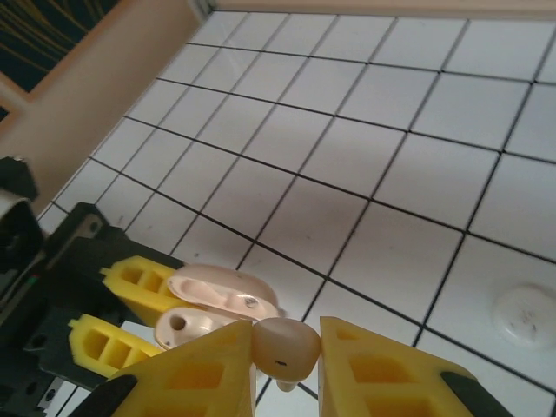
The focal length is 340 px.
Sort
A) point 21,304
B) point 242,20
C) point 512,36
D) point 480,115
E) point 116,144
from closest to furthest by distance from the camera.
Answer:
point 21,304
point 480,115
point 512,36
point 116,144
point 242,20

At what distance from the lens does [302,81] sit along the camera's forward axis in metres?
0.514

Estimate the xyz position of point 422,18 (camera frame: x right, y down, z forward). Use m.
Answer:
(0.209, -0.278, 0.489)

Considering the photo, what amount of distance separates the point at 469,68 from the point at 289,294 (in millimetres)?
349

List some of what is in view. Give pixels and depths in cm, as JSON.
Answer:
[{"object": "pinkish-beige earbud", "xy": [285, 346], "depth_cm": 8.1}, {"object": "white-tiled desk", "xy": [391, 174], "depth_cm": 38.6}]

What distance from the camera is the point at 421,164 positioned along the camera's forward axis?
14.88 inches

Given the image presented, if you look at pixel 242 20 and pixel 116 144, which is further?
pixel 242 20

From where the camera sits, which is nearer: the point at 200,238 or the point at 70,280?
the point at 70,280

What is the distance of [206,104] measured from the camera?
1.879 ft

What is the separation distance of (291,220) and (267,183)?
2.68 inches

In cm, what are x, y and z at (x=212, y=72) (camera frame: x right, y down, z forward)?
(-11.7, -25.0, 61.2)

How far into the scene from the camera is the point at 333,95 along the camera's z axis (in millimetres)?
478

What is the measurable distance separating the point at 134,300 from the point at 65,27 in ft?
2.091

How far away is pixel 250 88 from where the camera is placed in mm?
551

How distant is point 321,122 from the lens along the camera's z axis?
46.1cm

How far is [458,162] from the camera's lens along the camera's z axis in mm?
364

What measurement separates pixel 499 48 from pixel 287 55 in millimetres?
300

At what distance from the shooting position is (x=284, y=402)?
0.311 m
